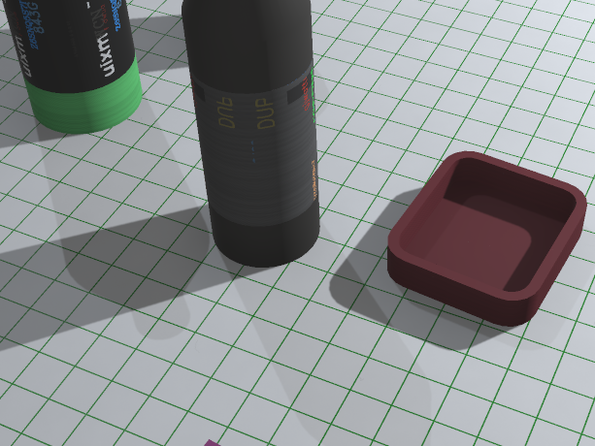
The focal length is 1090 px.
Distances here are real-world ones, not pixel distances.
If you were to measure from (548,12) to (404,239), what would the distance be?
32.3 cm

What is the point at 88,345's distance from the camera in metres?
0.701

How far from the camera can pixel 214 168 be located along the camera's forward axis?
693mm

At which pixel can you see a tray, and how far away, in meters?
[486, 238], 0.749 meters

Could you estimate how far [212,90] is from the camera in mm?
644

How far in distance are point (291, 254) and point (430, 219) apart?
0.104 meters

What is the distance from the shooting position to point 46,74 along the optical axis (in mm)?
814

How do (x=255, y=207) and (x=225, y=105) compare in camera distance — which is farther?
(x=255, y=207)

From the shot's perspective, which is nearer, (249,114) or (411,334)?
(249,114)

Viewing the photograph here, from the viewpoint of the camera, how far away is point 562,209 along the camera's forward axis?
0.760 meters

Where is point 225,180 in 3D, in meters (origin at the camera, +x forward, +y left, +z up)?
(0.694, 0.046, 0.027)

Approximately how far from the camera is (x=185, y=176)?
0.812 meters

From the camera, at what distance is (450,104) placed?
860mm

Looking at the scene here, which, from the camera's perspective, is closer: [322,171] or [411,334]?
[411,334]

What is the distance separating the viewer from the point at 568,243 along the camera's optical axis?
718 millimetres

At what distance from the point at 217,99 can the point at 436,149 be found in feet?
0.764

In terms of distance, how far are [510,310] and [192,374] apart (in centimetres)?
20.4

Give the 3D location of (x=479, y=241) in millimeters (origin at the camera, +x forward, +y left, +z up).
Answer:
(747, -126, -13)
